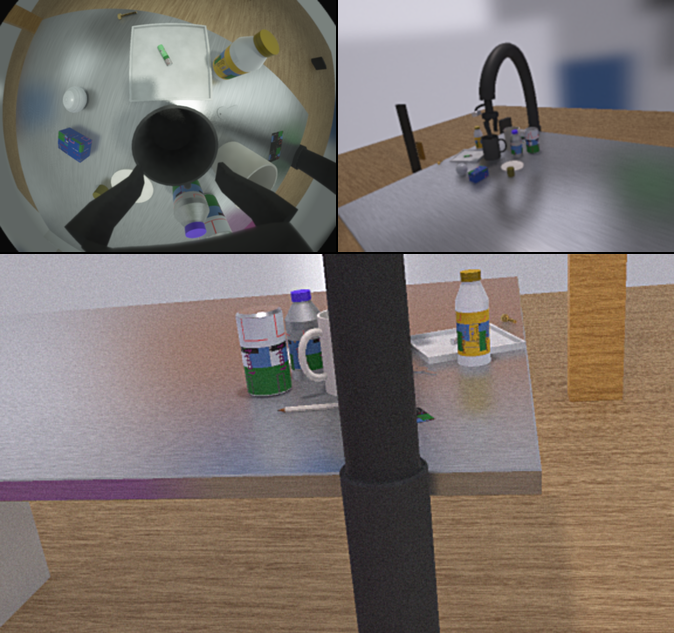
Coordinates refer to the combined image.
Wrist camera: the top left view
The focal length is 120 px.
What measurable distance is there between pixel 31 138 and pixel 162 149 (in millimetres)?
469

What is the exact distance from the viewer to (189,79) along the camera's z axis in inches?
8.10

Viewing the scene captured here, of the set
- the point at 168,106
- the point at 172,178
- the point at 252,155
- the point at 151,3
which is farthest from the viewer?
the point at 151,3

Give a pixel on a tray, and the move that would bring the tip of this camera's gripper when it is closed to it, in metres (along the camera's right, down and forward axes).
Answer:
(184, 59), offset (0.017, -0.169, 0.091)

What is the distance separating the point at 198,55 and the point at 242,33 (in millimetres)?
1362

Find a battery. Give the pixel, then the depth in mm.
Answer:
(164,55), 188 mm

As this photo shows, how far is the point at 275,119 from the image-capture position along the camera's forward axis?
0.728 feet

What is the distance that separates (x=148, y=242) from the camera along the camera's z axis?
30.2cm

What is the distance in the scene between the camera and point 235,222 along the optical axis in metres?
0.287

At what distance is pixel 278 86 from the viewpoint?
20.7 centimetres

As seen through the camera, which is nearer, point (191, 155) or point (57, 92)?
point (191, 155)

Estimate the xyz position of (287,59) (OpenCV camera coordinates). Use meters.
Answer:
(1.650, -0.914, 0.909)

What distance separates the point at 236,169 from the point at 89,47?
370mm

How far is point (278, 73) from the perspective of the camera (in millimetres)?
957

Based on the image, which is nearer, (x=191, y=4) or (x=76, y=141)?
(x=76, y=141)

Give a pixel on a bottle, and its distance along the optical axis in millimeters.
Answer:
(191,209), 146 millimeters

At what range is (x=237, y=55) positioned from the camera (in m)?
0.111

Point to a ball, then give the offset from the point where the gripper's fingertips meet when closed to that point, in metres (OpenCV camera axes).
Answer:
(75, 99), offset (-0.178, -0.093, 0.062)

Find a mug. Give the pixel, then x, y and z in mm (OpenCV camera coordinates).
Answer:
(175, 145), at (14, 36, 226)

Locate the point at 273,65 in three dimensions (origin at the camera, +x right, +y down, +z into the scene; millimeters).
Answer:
(1276, -724, 942)

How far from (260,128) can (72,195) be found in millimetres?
568

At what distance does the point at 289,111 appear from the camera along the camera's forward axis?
21.8 cm

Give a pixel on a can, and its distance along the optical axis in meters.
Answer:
(215, 219), 0.170 meters
